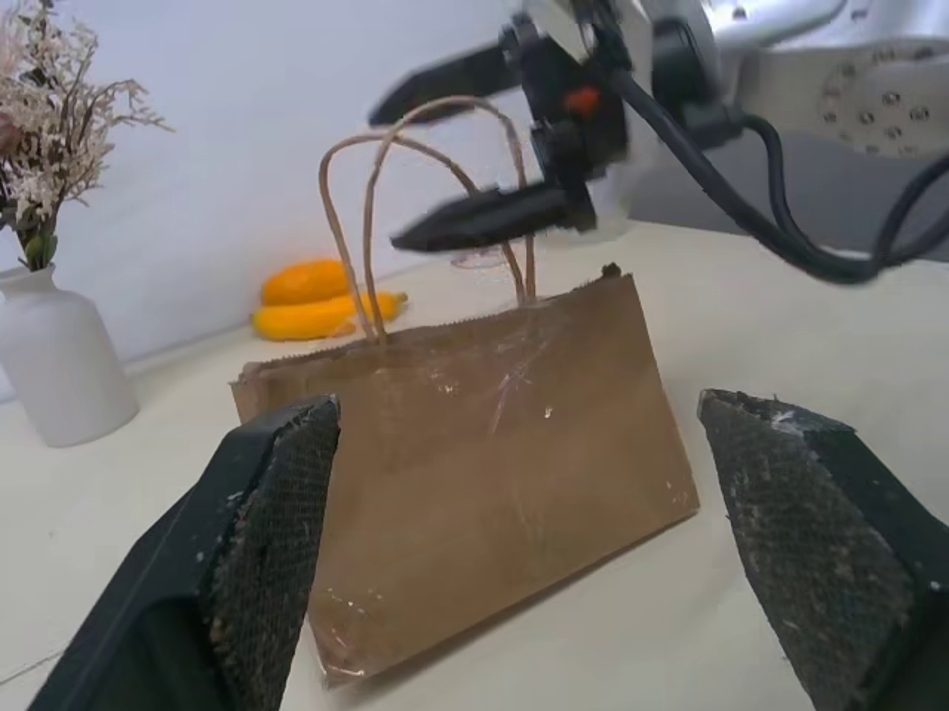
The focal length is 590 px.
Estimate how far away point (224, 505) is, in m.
0.065
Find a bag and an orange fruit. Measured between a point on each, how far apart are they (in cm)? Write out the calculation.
Bag: at (491, 445), depth ≈ 25.6 cm
Orange fruit: at (319, 295), depth ≈ 67.9 cm
Offset across the image ≈ 21.6 cm
Depth offset = 67.9 − 25.6 = 42.3 cm
Total distance = √(offset across the image² + depth offset²) = √(21.6² + 42.3²) = 47.5 cm
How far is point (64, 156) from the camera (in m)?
0.419
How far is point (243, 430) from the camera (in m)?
0.080
